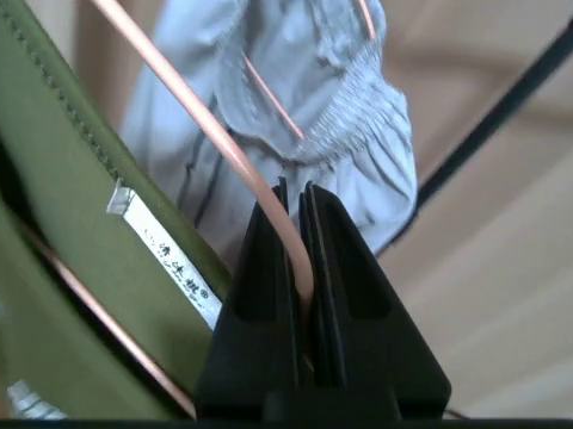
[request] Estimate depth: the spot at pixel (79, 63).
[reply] 57.4 centimetres
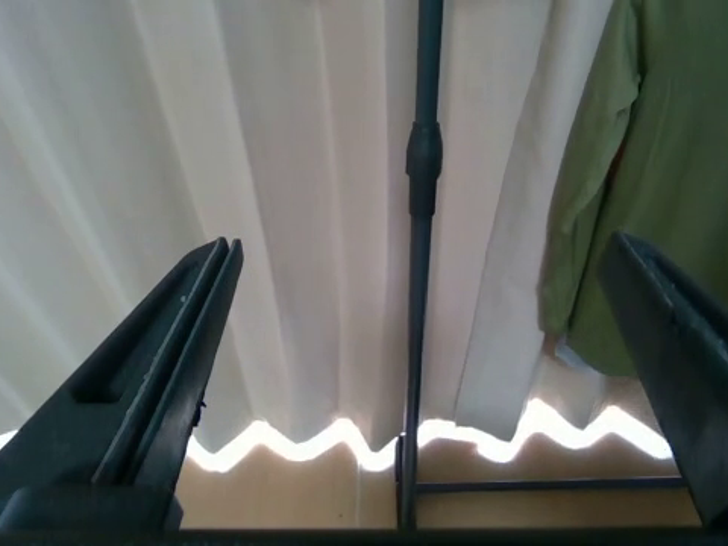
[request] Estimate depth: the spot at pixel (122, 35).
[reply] 56.5 centimetres
